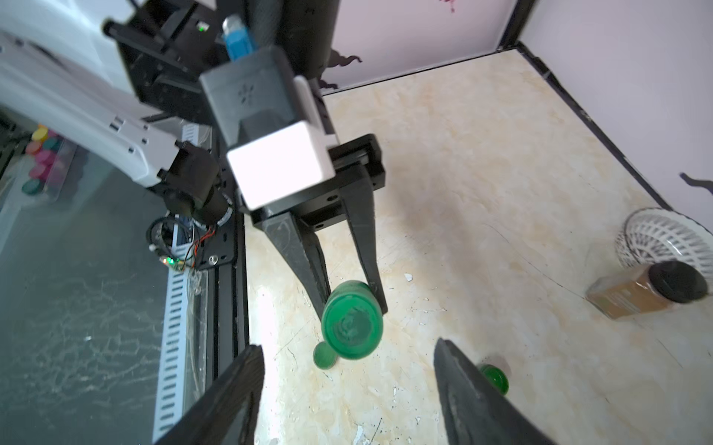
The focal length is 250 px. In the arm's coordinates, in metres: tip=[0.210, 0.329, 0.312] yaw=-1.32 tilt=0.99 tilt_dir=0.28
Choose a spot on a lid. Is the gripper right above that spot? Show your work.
Lid: pixel (352, 328)
Spot straight below the gripper: (352, 360)
Gap right in the picture ≈ 0.000 m
Gap up in the picture ≈ 0.013 m
Picture right, in the arm's axes = (cos(yaw), sin(yaw)) = (cos(-1.32), sin(-1.32)) = (0.248, -0.969)
Picture up, in the arm's axes = (-sin(yaw), cos(yaw)) = (0.969, 0.248)
Move = gap right × picture right + gap up × picture up = 0.000 × (0.248, -0.969) + 0.013 × (0.969, 0.248) = (0.013, 0.003) m
Goal = tip + move = (0.210, 0.329) + (0.013, 0.003) = (0.223, 0.332) m
Distance to move = √(0.013² + 0.003²) = 0.013 m
Lined up (within 0.02 m)? 0.013 < 0.02, so yes
